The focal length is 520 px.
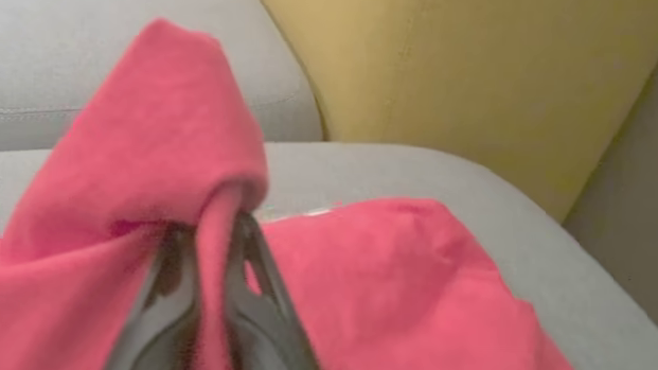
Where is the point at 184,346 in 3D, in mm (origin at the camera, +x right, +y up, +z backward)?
(-21, -24, -74)

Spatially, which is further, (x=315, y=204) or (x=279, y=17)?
(x=279, y=17)

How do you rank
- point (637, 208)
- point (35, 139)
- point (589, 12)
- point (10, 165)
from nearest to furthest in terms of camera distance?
1. point (10, 165)
2. point (35, 139)
3. point (589, 12)
4. point (637, 208)

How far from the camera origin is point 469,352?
23.3cm

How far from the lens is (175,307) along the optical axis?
7.7 cm

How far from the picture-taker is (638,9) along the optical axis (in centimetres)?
54.1

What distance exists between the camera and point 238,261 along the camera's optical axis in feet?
0.289

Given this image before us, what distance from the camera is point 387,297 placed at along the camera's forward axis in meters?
0.254

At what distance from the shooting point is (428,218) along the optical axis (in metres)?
0.310

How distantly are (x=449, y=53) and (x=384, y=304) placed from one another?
332 millimetres

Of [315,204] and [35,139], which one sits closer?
[315,204]

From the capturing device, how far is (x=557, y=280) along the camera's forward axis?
364 millimetres

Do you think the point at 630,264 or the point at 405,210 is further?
the point at 630,264

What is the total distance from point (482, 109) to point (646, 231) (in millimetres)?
238

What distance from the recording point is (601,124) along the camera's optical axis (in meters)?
0.629

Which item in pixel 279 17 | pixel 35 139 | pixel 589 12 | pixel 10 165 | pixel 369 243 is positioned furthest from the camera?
pixel 279 17

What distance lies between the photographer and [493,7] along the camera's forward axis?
19.52 inches

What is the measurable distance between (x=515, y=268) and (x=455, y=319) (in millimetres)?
114

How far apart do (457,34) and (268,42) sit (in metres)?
0.233

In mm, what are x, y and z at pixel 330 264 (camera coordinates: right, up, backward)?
(0, -37, -251)

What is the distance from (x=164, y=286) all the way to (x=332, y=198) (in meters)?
0.293

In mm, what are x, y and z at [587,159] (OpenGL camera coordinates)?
(282, 28, -659)

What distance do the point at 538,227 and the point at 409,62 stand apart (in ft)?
0.643
